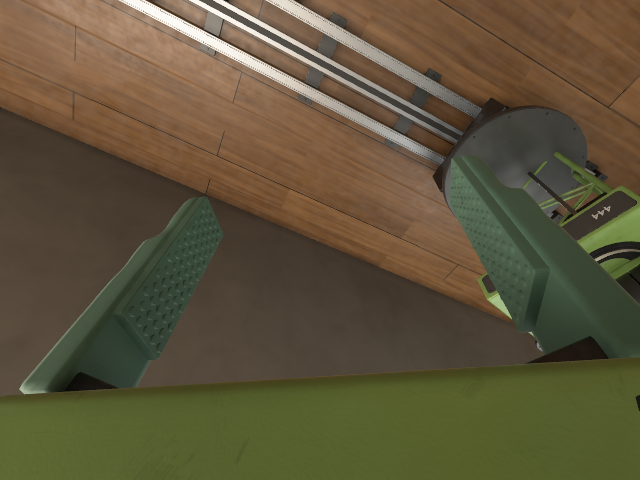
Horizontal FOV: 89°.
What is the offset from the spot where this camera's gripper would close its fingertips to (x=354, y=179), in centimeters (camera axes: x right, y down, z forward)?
(16.0, -26.8, 140.4)

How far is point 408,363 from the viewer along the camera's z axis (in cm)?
138.2

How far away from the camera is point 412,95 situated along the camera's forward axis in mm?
1319

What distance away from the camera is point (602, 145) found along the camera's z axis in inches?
54.74

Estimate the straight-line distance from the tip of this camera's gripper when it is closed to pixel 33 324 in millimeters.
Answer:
1090

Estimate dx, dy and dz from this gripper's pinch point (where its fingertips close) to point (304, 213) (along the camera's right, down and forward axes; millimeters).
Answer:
(-82, -118, 1528)

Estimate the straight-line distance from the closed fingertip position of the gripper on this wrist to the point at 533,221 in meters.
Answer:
0.08

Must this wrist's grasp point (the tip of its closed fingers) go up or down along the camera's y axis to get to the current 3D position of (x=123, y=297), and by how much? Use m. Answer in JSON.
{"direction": "down", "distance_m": 0.034}

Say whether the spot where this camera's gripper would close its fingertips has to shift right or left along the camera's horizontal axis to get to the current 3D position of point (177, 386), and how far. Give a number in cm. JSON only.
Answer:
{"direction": "left", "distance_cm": 2.6}

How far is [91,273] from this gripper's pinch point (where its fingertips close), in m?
1.18

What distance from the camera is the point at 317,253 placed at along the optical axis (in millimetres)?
1682

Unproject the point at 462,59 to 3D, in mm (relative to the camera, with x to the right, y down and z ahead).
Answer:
(539, -683, 1242)

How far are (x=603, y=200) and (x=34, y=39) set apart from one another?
6.417 feet

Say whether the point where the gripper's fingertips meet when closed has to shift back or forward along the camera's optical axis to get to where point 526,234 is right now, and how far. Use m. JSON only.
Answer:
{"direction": "back", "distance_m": 0.062}

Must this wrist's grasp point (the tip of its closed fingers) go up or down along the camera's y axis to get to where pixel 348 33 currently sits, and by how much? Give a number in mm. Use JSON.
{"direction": "up", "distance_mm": 727}

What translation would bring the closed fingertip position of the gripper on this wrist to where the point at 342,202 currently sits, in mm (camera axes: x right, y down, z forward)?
(108, -168, 1478)

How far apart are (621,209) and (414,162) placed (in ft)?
2.94

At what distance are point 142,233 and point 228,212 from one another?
0.43 meters

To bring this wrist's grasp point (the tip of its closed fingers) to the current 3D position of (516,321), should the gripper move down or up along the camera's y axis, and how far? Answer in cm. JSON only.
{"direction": "down", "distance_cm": 3.9}

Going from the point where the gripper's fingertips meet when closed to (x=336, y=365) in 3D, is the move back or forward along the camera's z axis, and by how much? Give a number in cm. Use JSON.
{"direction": "forward", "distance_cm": 106.7}
